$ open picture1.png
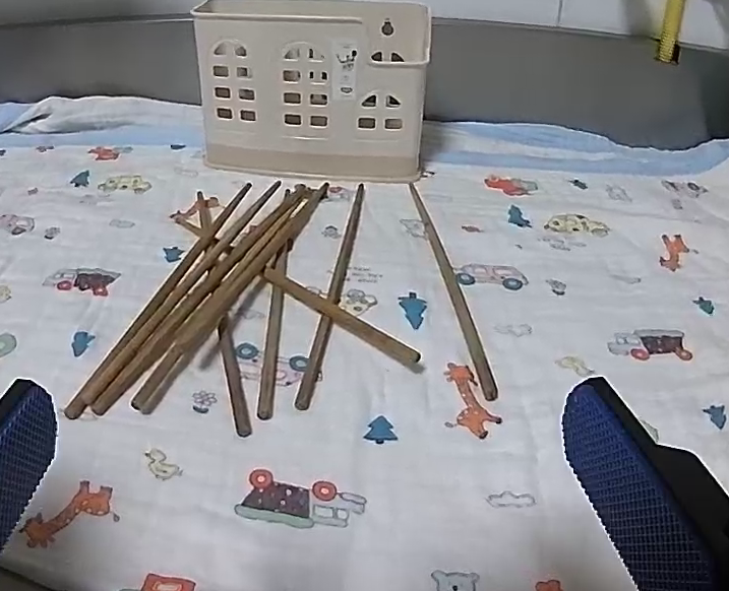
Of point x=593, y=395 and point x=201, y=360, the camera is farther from point x=201, y=360.
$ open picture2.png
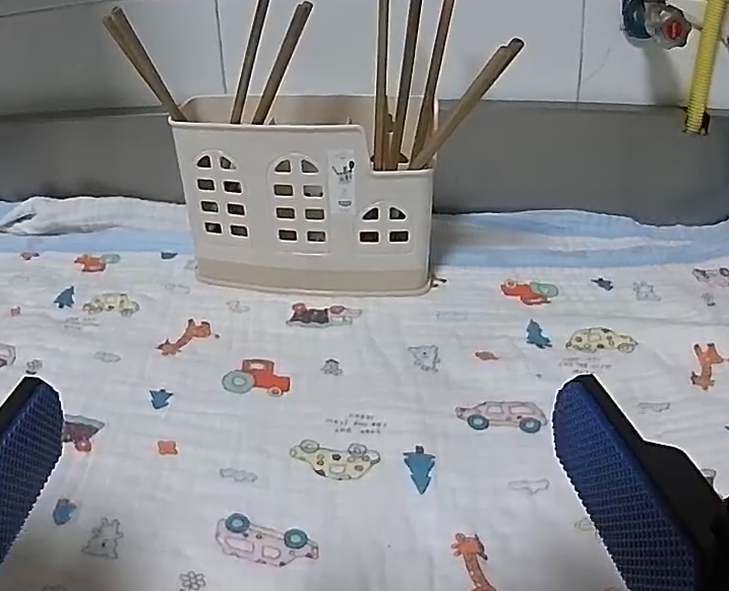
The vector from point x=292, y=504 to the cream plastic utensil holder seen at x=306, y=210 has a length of 21.8 centimetres.
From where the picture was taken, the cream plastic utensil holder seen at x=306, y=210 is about 45.9 centimetres away.
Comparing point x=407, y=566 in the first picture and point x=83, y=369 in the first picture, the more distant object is point x=83, y=369 in the first picture.
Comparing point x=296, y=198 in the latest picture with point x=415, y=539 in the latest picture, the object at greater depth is point x=296, y=198 in the latest picture.
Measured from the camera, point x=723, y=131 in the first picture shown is 61.8 centimetres away.
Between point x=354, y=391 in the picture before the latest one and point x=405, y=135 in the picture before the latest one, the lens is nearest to point x=354, y=391 in the picture before the latest one.
